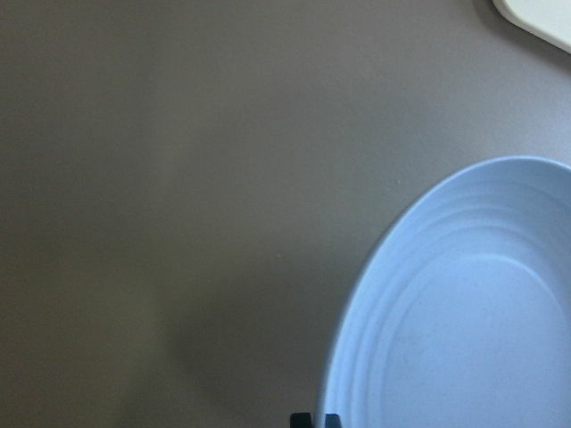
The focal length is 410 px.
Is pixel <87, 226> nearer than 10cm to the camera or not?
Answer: No.
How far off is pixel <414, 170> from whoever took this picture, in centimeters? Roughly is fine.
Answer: 27cm.
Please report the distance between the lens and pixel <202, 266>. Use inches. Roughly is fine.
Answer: 9in.
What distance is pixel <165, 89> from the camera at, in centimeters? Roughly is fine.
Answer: 22cm.
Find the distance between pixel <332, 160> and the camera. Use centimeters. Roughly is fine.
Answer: 25cm.
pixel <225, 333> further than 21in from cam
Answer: No.
